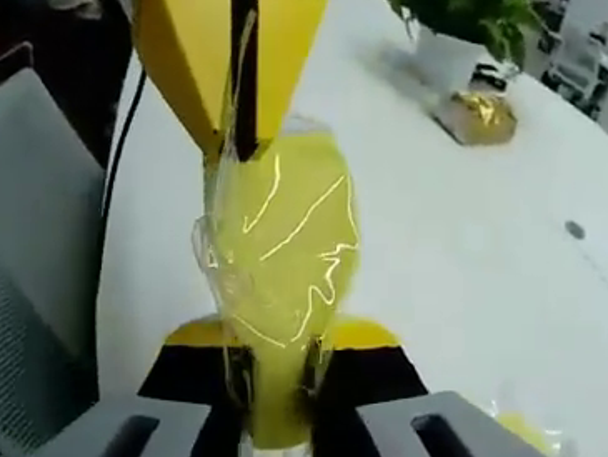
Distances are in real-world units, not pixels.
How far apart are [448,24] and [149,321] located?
70.4cm

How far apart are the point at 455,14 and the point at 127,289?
0.70 m

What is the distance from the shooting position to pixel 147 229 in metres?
0.34

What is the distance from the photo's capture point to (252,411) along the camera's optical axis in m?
0.08

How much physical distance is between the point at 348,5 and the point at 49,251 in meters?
1.45

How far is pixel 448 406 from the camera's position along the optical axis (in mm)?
63

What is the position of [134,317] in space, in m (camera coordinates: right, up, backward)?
(-0.143, -0.083, -0.273)

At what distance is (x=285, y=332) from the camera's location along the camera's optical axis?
0.262ft

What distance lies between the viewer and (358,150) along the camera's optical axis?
1.599ft

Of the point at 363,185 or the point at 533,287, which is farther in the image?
the point at 363,185

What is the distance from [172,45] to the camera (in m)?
0.06

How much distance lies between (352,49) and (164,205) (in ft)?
2.24

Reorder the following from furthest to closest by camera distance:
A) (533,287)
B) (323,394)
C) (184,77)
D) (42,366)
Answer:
1. (533,287)
2. (42,366)
3. (323,394)
4. (184,77)

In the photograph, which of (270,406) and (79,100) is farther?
(79,100)

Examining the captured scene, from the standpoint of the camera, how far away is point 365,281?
0.34 meters

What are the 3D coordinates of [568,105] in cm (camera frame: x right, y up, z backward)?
(83.1, 32.5, -81.5)

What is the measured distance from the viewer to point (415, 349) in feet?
0.95

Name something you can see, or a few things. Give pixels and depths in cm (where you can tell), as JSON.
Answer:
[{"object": "white table", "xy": [465, 247], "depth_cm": 38.0}, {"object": "small gold packet", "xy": [477, 117], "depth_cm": 51.1}, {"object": "wrapped yellow block", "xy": [523, 436]}, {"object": "yellow silicone block", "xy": [282, 247], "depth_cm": 8.1}]
